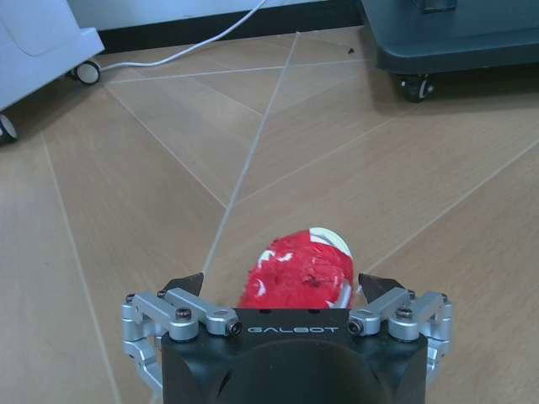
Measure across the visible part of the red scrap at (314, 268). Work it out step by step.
Actual span ≈ 6.8 cm
Opposite edges: (253, 268), (354, 268)
Span in pixels = 354 − 253 = 101 px
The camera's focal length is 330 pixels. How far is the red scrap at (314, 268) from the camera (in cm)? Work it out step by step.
Distance from the camera = focal length × actual span / span in pixels = 330 × 6.8 / 101 = 22.2 cm
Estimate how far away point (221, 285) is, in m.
0.26
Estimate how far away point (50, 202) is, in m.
0.38
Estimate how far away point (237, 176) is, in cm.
36.9
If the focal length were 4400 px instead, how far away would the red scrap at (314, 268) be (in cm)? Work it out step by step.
Distance from the camera = focal length × actual span / span in pixels = 4400 × 6.8 / 101 = 296.2 cm
